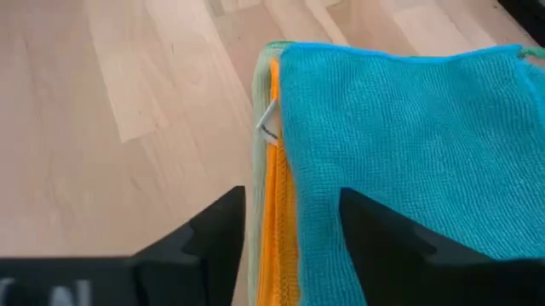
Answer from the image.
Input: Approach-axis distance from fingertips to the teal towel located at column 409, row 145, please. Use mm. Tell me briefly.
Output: 28 mm or so.
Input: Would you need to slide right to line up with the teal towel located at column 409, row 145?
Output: yes
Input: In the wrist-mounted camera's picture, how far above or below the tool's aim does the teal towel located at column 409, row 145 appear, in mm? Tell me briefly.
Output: Should be 13 mm up.
